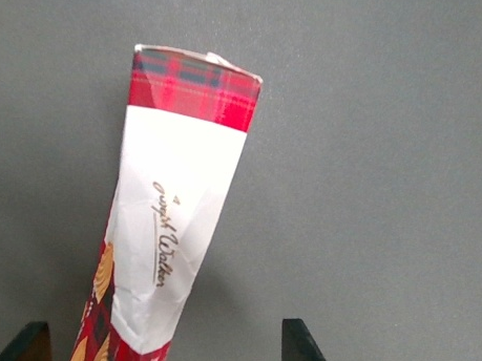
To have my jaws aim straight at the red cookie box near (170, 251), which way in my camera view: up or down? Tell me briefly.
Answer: The gripper should go up.
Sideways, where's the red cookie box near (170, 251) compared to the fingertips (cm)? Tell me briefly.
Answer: Something like 0.4 centimeters right.
